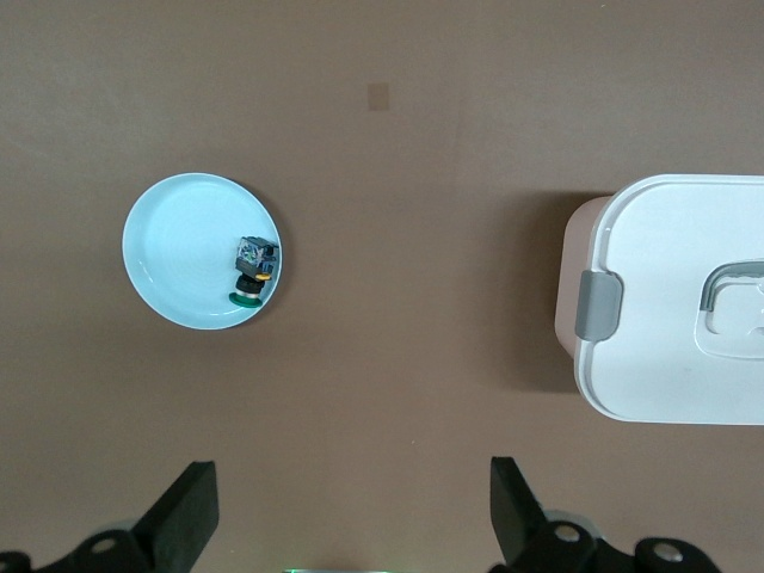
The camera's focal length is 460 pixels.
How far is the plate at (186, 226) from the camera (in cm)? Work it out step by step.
Physical size ≈ 18.4 cm
Edges: (202, 173), (202, 328)
Apparent size = 328 − 173 = 155 px
Distance = focal length × physical size ÷ apparent size = 460 × 18.4 ÷ 155 = 54.6 cm
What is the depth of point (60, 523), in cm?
63.7
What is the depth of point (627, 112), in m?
0.524
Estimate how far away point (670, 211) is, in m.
0.400
